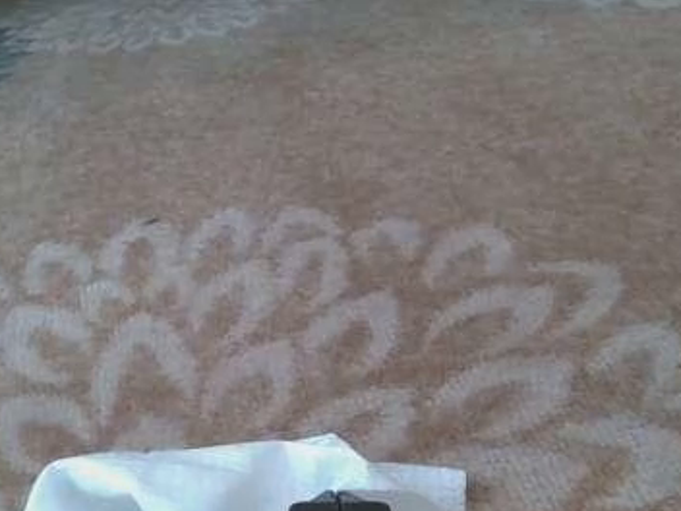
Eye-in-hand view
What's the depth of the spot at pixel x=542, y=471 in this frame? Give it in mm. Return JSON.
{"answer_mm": 244}

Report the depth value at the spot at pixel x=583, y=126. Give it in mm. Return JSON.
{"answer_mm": 448}

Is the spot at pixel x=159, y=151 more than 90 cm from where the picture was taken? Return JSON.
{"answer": false}

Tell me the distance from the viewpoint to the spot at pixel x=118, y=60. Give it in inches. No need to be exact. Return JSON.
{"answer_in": 24}

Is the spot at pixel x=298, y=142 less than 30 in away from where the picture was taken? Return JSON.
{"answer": true}

